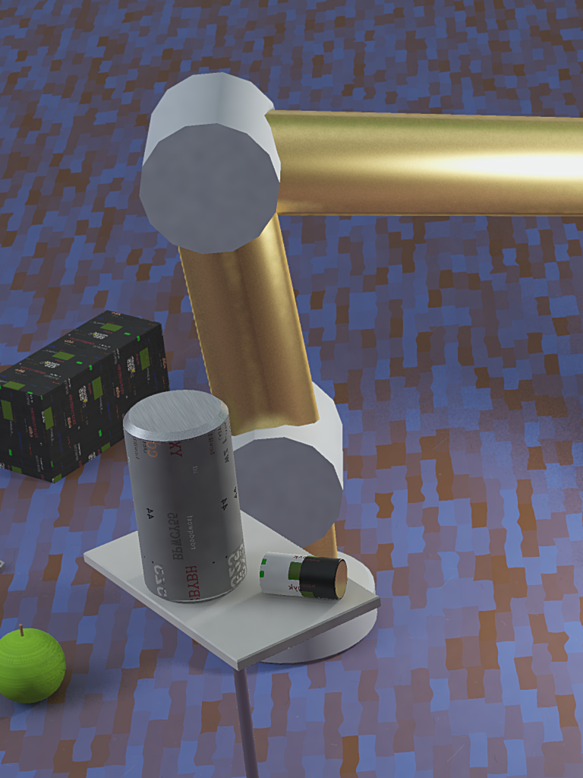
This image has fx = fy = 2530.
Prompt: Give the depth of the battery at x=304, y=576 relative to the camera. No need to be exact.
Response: 1.6 meters

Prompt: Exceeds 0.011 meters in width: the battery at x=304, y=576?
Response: yes

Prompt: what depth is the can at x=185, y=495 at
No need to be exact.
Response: 1.6 meters

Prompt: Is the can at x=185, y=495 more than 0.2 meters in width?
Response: no

